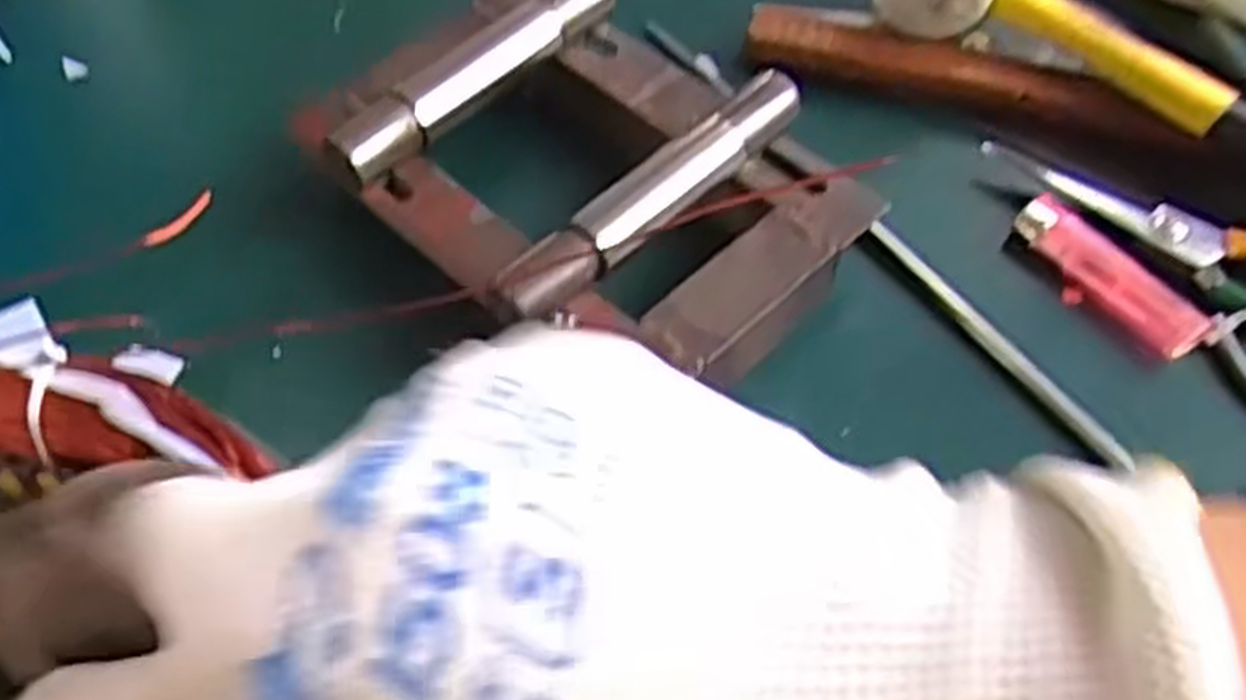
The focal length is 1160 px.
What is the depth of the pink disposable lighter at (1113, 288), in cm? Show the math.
Edge pixels: (1017, 213), (1193, 350)
Real span: about 8.1 cm
Span in pixels = sqrt((1193 - 1017)^2 + (350 - 213)^2) = 223 px
Depth = focal length * real span / span in pixels = 1160 * 8.1 / 223 = 42.1 cm
